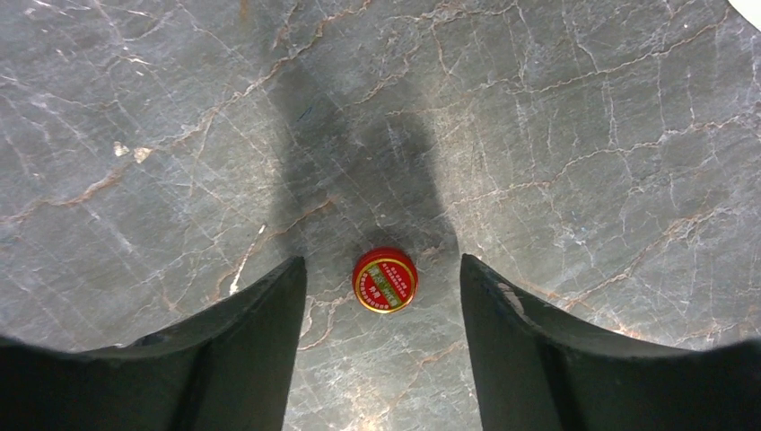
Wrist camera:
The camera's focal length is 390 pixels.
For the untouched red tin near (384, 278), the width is 2.5 cm.
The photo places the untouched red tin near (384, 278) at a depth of 15.0 cm.
